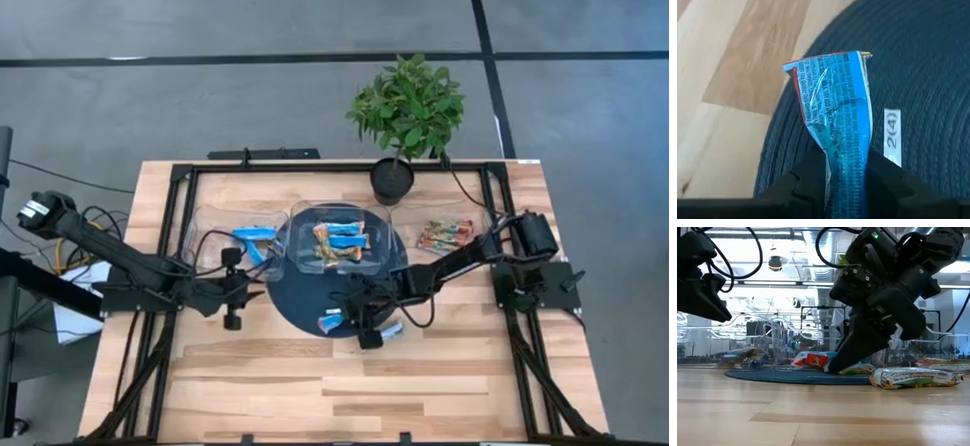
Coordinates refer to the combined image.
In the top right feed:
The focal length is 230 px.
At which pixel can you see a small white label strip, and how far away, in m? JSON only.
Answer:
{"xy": [892, 128], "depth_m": 0.124}

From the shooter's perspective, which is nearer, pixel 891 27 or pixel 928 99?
pixel 928 99

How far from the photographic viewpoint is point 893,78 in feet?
0.448

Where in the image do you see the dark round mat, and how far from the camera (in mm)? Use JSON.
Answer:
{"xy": [959, 66], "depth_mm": 139}

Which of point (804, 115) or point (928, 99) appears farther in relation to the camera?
point (928, 99)

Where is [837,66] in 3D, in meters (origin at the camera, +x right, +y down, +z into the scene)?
(0.006, -0.017, 0.094)

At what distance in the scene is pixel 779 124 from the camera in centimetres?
12.6

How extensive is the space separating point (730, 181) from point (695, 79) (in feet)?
0.225

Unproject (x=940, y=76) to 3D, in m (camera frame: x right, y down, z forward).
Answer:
(0.068, -0.019, 0.136)

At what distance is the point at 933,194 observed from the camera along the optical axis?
6.2cm

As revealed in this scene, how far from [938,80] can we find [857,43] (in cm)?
5.3

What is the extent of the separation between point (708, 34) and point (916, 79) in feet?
0.451

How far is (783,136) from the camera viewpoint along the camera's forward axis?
12.3 cm

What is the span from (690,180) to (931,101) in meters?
0.135

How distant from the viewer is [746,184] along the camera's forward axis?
0.114 metres

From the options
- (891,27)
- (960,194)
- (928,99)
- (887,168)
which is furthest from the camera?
(891,27)

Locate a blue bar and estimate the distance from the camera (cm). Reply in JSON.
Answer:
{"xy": [833, 99], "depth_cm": 9.0}

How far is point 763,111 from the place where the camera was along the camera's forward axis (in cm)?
13.0

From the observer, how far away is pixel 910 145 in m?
0.120

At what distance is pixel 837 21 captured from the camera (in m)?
0.155
